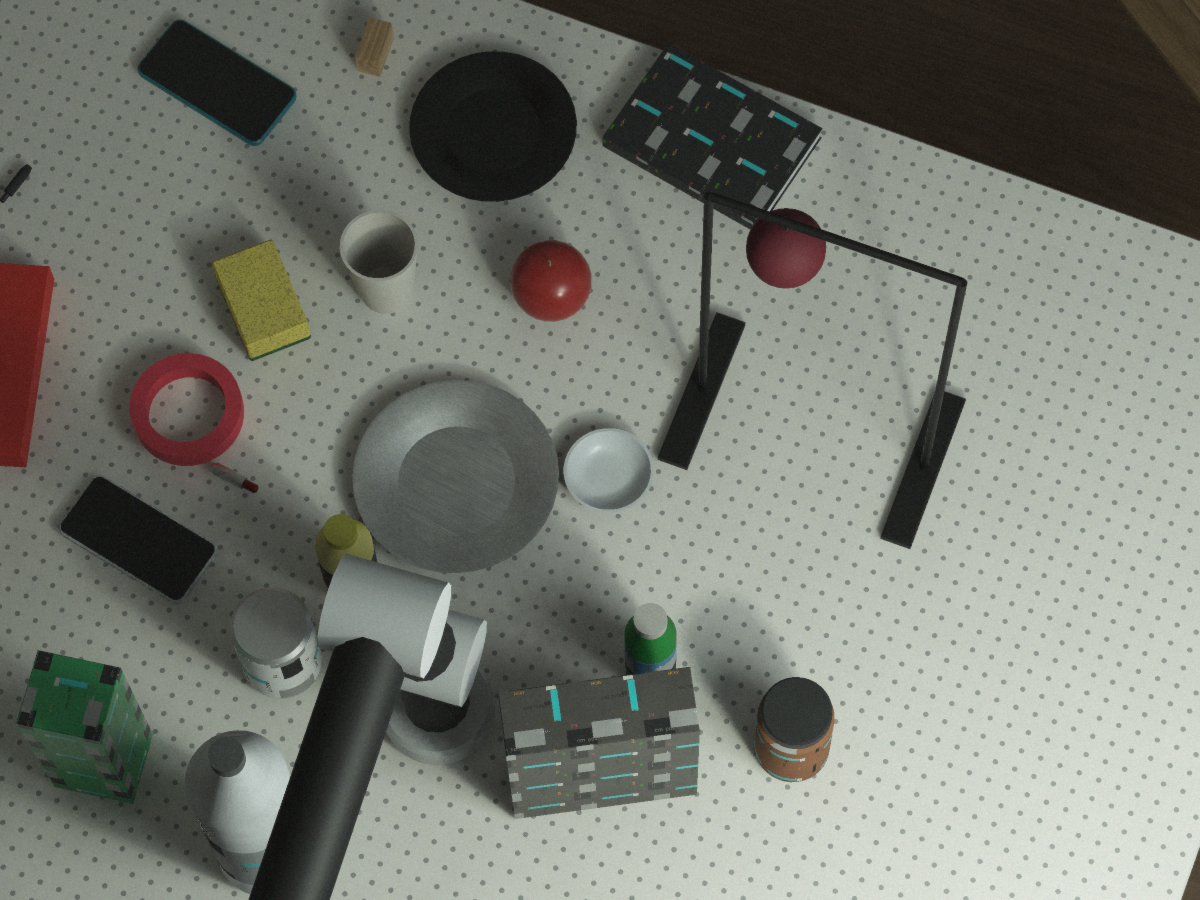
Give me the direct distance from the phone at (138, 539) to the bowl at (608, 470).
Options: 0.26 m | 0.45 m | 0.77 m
0.45 m

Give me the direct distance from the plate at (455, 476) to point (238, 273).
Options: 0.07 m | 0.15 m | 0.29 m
0.29 m

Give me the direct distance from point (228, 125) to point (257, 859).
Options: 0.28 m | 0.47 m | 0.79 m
0.79 m

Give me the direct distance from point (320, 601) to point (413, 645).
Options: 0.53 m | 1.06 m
0.53 m

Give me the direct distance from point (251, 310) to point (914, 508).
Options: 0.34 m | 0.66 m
0.66 m

